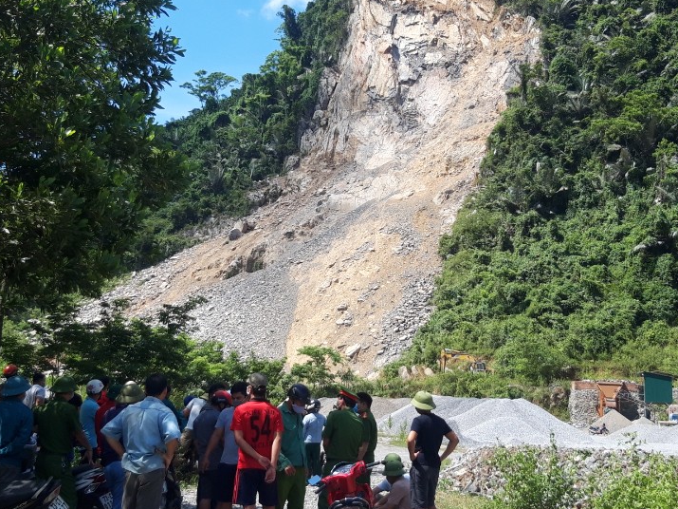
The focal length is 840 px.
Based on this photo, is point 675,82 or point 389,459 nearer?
point 389,459

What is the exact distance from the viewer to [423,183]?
51.5m

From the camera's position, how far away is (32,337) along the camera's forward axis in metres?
12.4

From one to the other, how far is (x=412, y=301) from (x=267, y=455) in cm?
3548

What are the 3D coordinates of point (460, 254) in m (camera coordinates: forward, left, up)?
(42.29, -6.15, -0.03)

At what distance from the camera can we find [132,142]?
819 cm

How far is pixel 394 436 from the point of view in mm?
22051

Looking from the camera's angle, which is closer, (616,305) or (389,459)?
(389,459)

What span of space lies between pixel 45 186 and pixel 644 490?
5600 millimetres

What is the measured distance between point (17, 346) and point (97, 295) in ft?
14.2

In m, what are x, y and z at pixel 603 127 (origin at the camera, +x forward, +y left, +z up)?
(42.29, -13.36, 6.39)

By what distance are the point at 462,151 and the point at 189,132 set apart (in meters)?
26.3

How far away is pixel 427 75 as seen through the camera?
57.8 metres

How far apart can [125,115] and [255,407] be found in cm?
326

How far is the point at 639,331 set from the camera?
1278 inches

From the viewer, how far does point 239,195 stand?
59.4 meters

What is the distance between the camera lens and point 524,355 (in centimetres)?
3002

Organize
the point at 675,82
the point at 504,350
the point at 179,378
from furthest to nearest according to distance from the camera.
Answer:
1. the point at 675,82
2. the point at 504,350
3. the point at 179,378

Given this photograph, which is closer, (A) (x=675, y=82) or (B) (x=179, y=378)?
(B) (x=179, y=378)

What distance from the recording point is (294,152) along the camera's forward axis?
61974mm

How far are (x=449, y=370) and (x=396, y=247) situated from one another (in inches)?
611

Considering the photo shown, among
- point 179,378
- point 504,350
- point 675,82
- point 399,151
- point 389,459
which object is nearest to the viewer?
point 389,459

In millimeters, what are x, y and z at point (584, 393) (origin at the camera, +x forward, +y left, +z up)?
(25428, -7502, -4244)
